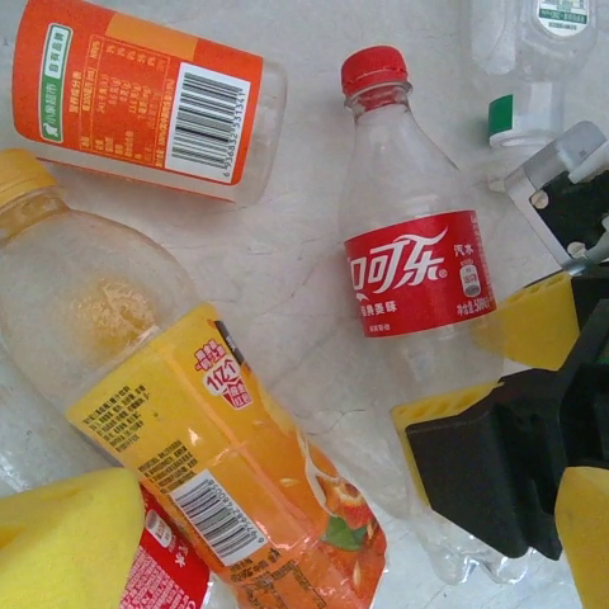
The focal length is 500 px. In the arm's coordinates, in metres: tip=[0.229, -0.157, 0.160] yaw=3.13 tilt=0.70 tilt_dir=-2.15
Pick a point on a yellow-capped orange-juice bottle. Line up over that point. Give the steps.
Yellow-capped orange-juice bottle: at (188, 406)
Going straight down, the gripper lands at: (246, 439)
Error right in the picture: about -0.019 m
Error up in the picture: about 0.013 m
Picture right, in the arm's axes = (cos(yaw), sin(yaw)) = (cos(3.13), sin(3.13)) = (-1.000, 0.012)
Picture up, in the arm's axes = (-sin(yaw), cos(yaw)) = (-0.012, -1.000)
Move = error right * picture right + error up * picture up = -0.019 * (-1.000, 0.012) + 0.013 * (-0.012, -1.000) = (0.019, -0.013) m
New position = tip + move = (0.229, -0.157) + (0.019, -0.013) = (0.248, -0.170) m
Length of the move = sqrt(0.019^2 + (-0.013)^2) = 0.023 m
Lined up already (within 0.02 m)? 0.023 >= 0.02, so no
